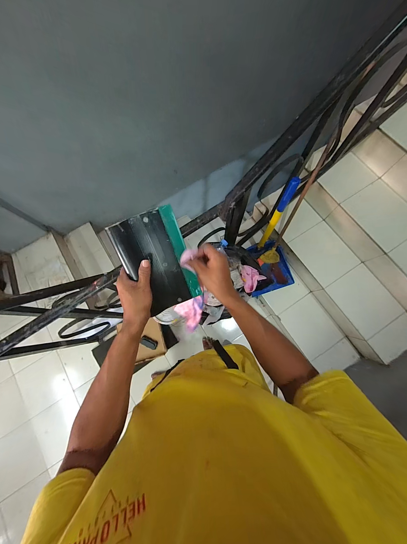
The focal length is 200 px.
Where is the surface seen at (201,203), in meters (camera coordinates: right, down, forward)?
(-0.023, -0.926, 2.689)

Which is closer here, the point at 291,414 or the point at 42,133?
the point at 291,414

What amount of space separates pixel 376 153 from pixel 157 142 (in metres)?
1.759

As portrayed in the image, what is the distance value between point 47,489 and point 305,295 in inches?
51.60

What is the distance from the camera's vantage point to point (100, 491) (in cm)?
20.7

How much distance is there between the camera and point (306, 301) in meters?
1.265

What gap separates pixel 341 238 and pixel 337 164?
0.390 meters

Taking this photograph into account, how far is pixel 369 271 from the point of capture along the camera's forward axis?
108.4 centimetres

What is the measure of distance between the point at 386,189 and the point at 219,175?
5.782 ft

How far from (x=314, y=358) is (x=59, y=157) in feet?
7.680

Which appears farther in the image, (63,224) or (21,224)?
(63,224)

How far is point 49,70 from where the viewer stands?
122.6 centimetres

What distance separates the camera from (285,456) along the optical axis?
19.8cm

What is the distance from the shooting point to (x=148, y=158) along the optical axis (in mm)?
2017

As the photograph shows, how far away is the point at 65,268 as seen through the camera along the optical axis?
1568mm

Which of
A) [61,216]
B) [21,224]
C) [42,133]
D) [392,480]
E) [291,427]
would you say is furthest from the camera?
[61,216]

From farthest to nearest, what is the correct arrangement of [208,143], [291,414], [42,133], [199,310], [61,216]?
[208,143] > [61,216] > [42,133] > [199,310] > [291,414]

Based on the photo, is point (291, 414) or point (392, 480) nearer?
point (392, 480)

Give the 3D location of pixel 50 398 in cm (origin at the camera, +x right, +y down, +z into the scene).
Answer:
(-106.8, 88.1, 139.4)

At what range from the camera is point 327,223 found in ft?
3.770

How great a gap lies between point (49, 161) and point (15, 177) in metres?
0.263

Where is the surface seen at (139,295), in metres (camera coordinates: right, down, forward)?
(-0.120, 0.043, 0.374)

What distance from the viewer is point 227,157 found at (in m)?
2.249
